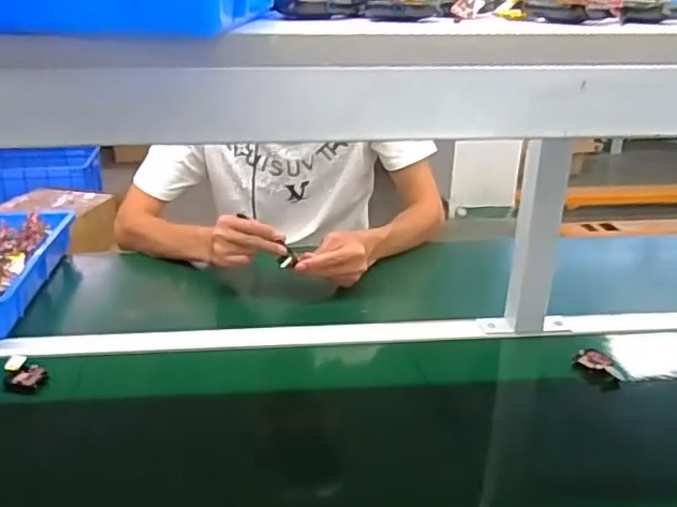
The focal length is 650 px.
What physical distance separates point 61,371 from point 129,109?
0.54 metres

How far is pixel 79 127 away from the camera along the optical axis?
1.018ft

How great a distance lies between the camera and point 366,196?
1.24m

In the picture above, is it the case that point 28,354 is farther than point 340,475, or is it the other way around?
point 340,475

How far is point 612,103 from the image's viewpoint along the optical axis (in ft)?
1.18

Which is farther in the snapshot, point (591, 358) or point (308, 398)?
point (308, 398)

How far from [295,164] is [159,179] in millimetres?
236

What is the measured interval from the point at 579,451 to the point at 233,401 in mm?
443

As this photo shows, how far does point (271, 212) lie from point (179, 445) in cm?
47.0

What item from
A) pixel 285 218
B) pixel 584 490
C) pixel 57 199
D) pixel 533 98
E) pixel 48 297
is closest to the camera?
pixel 533 98

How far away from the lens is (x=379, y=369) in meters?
1.33

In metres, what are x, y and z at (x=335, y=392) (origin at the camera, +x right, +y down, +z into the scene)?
(-0.009, 0.243, 1.156)

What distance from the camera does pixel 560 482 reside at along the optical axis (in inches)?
33.94

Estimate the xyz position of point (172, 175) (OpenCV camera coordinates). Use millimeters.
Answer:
(-288, -135, 1103)

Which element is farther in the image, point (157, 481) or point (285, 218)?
point (285, 218)

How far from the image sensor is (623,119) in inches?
14.43

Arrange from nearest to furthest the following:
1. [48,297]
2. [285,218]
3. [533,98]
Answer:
[533,98]
[48,297]
[285,218]

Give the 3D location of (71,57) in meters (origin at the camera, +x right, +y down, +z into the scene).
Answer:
(-0.124, -0.091, 0.291)

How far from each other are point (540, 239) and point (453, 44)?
1.683 feet

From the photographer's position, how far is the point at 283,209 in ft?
3.80

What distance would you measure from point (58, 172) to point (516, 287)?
236.7cm

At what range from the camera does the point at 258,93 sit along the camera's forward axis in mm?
327

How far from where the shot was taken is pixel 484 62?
0.34 metres
